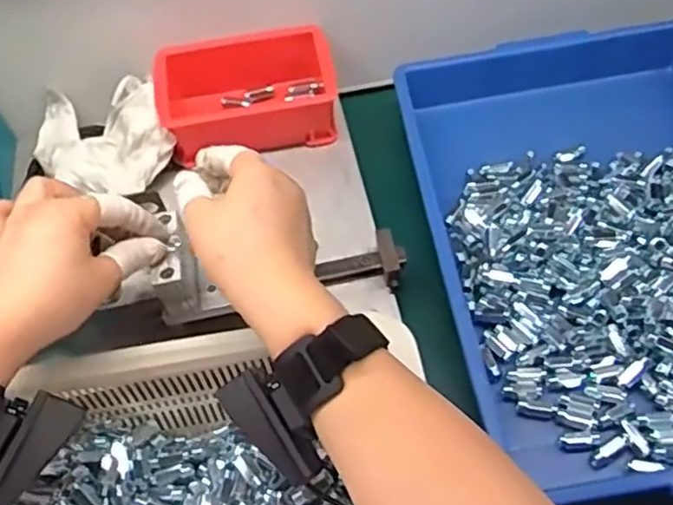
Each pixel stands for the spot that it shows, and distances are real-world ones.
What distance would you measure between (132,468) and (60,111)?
353 mm

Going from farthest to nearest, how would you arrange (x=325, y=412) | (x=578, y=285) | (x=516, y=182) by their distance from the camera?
(x=516, y=182) → (x=578, y=285) → (x=325, y=412)

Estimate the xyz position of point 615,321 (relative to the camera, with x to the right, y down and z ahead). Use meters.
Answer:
(0.205, 0.052, 0.463)

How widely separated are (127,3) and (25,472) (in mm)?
402

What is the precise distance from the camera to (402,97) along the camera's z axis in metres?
0.62

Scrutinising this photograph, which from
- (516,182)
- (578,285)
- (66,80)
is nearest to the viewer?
(578,285)

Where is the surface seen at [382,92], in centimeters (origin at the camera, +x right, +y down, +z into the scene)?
(4.6, -15.0, 65.9)

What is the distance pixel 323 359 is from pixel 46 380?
20.5 cm

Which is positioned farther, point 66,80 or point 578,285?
point 66,80

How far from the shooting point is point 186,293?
465 mm

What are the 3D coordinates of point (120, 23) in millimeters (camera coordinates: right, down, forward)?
(-182, -189, 602)

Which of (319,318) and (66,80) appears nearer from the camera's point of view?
(319,318)

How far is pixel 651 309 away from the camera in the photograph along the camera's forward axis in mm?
462

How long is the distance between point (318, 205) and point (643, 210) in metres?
0.27

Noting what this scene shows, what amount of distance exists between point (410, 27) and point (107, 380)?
44.4 cm

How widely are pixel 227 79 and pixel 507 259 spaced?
12.12 inches

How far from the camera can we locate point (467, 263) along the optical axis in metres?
0.52

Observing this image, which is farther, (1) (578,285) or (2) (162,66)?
(2) (162,66)

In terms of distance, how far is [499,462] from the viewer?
299mm

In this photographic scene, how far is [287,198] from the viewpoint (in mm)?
375

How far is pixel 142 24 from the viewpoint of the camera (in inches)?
23.70

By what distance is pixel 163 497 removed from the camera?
16.64 inches

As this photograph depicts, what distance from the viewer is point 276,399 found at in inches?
13.75
